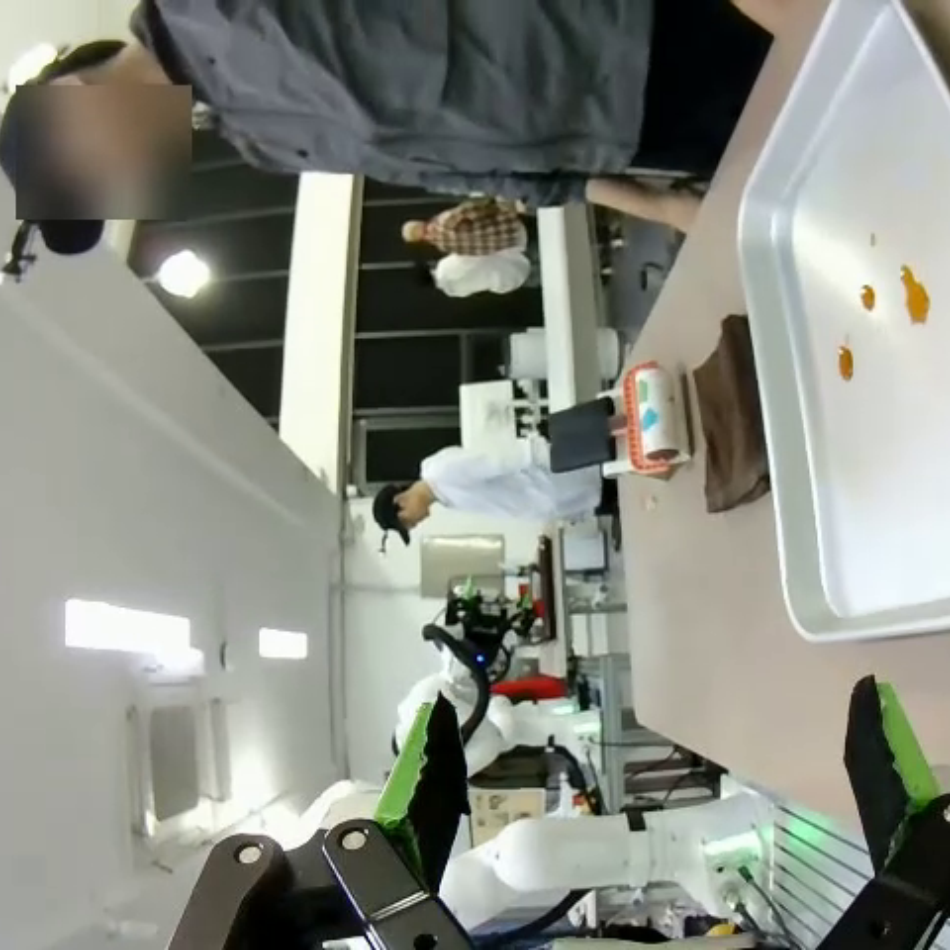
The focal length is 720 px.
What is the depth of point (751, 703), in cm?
63.1
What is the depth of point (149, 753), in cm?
258.5
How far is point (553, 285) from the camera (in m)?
2.198
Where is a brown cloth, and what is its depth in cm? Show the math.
Location: (725, 380)
Edge pixels: (720, 324), (739, 504)
Span in pixels = √((739 - 720)² + (504 - 324)²) = 181 px
Actual span ≈ 16.8 cm
Depth = focal length × actual span / span in pixels = 720 × 16.8 / 181 = 66.8 cm
